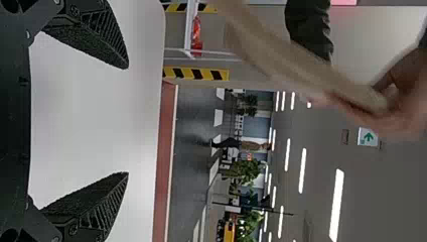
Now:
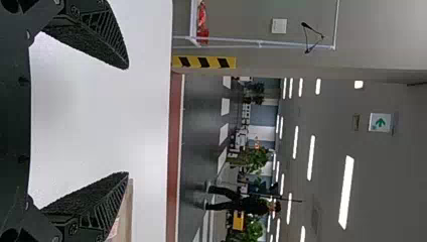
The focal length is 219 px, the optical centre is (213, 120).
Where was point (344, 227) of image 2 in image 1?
[335, 241]
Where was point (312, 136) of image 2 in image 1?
[304, 149]
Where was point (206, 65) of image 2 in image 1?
[200, 76]
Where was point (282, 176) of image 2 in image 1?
[274, 189]
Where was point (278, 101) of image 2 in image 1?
[271, 113]
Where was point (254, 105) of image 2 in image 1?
[247, 117]
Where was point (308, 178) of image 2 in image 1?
[300, 191]
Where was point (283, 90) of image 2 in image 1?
[276, 103]
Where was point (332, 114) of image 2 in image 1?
[323, 127]
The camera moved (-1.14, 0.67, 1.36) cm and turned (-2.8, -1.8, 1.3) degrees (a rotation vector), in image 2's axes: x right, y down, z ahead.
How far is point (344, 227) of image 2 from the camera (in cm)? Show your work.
Match in image 1: (335, 241)
Lens distortion: small
Without the rotation = (335, 241) rotated by (2.8, 1.8, -1.3) degrees = (344, 227)
Parallax in x = 344 - 344 = 0 px, too small to triangulate
Depth by eye ≈ 373.5 cm
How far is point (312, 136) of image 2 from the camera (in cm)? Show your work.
Match in image 1: (304, 149)
Lens distortion: small
Without the rotation = (304, 149) rotated by (2.8, 1.8, -1.3) degrees = (312, 136)
Parallax in x = 312 - 312 = 0 px, too small to triangulate
Depth by eye ≈ 618.3 cm
